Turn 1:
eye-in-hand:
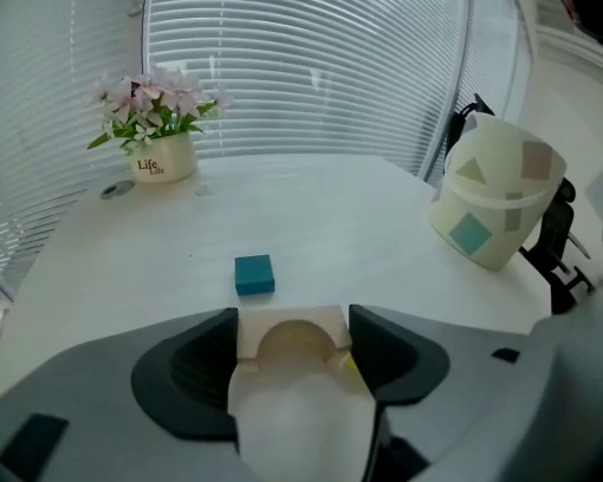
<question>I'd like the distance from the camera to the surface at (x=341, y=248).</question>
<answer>That's 19.3 centimetres.</answer>
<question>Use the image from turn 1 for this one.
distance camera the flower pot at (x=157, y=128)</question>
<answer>Approximately 18.6 centimetres.</answer>
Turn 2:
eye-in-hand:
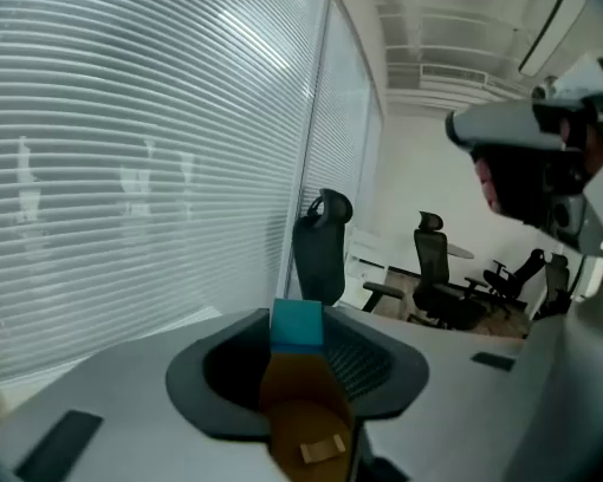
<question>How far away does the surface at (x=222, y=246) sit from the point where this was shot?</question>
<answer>Its depth is about 50.1 centimetres.</answer>
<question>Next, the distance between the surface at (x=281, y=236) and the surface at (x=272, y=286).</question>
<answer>Estimated: 23.8 centimetres.</answer>
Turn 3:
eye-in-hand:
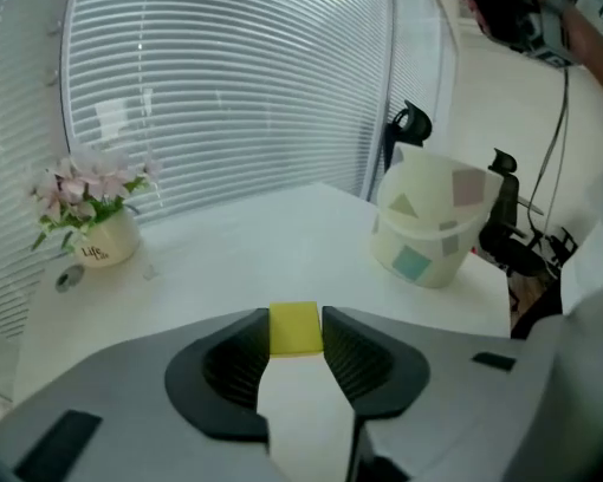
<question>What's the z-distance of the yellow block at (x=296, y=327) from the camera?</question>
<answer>10.4 centimetres, roughly.</answer>
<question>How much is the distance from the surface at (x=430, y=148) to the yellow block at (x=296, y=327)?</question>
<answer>It comes to 216.3 centimetres.</answer>
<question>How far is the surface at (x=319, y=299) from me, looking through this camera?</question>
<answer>It's about 22.7 centimetres away.</answer>
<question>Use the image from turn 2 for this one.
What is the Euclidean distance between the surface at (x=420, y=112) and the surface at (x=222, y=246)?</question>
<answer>Looks like 366.1 centimetres.</answer>
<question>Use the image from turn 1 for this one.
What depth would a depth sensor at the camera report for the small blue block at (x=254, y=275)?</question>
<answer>Around 13.7 centimetres.</answer>
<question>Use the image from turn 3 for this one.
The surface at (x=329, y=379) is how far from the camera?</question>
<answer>14.9 centimetres, roughly.</answer>
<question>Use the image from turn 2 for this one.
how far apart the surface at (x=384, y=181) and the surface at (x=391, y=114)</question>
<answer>It's about 125.2 centimetres.</answer>
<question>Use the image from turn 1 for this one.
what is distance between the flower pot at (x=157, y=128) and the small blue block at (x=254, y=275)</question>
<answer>approx 26.1 centimetres</answer>
